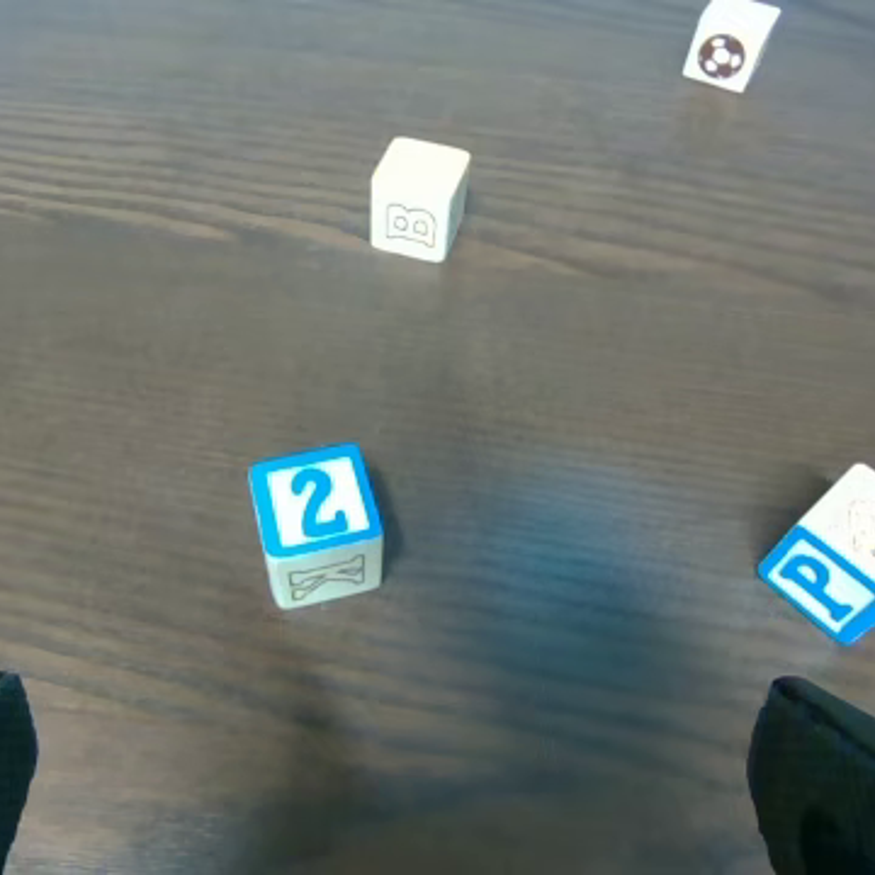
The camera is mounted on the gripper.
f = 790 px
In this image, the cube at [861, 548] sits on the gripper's right.
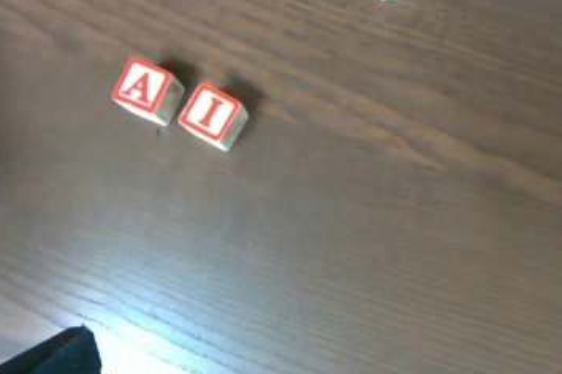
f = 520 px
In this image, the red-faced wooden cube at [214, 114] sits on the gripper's left.
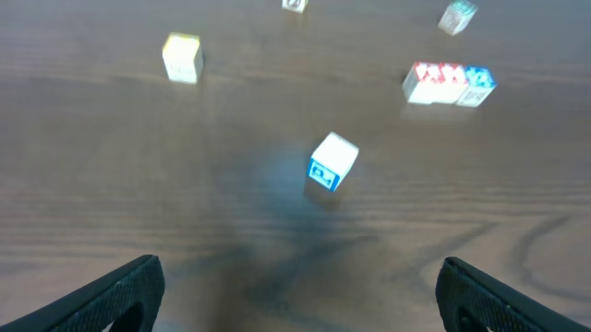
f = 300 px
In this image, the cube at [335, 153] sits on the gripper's right.
